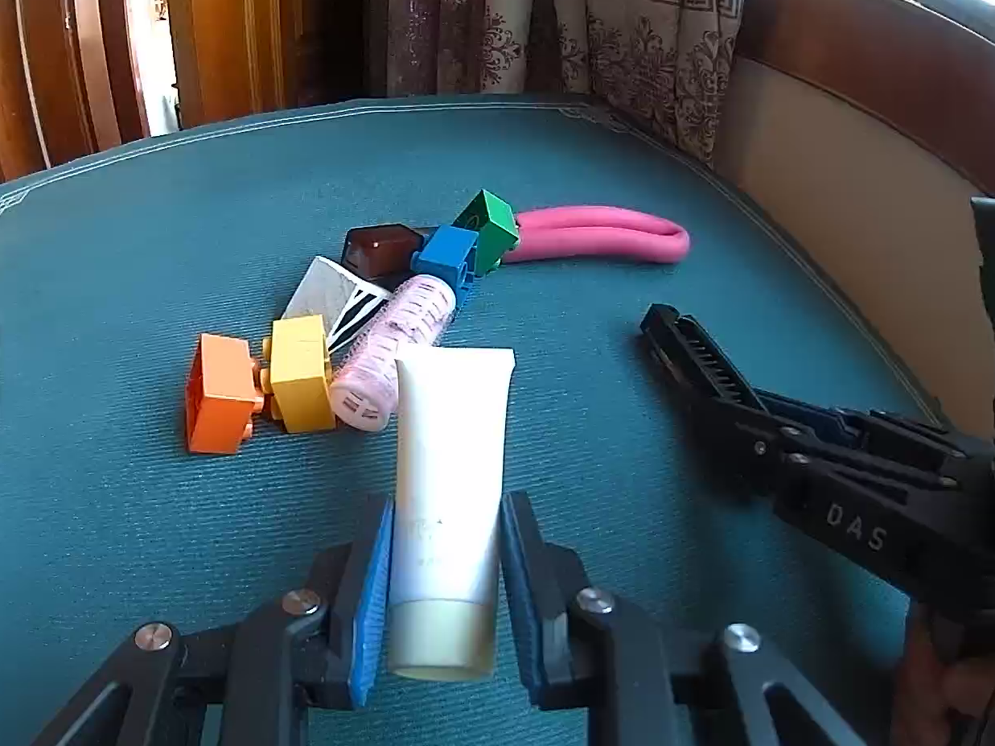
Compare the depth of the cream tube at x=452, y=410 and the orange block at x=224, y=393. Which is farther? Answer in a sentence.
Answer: Comparing the orange block at x=224, y=393 and the cream tube at x=452, y=410, the more distant object is the orange block.
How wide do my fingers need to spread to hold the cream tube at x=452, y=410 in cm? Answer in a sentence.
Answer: Measured across, the cream tube at x=452, y=410 comes to 2.3 centimeters.
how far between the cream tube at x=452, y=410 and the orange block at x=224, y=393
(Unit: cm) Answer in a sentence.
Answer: Taking depth into account, the cream tube at x=452, y=410 and the orange block at x=224, y=393 are 8.3 centimeters apart.
